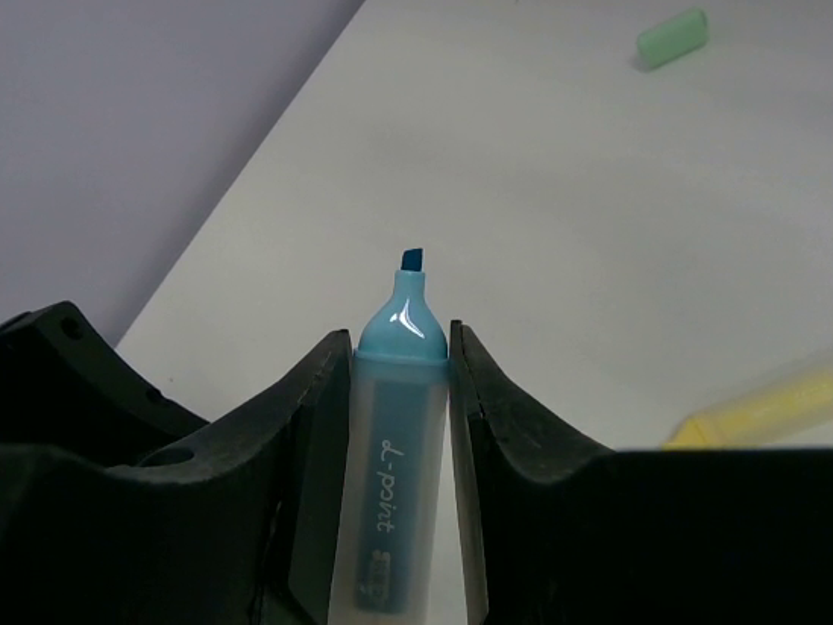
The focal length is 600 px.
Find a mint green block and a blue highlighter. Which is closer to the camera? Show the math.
Mint green block: pixel (671, 38), depth ≈ 37.8 cm
Blue highlighter: pixel (396, 481), depth ≈ 14.1 cm
Comparison: 14.1 < 37.8
Closer to the camera: blue highlighter
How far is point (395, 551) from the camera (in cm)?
14.0
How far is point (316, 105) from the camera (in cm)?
57.3
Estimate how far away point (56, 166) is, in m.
0.50
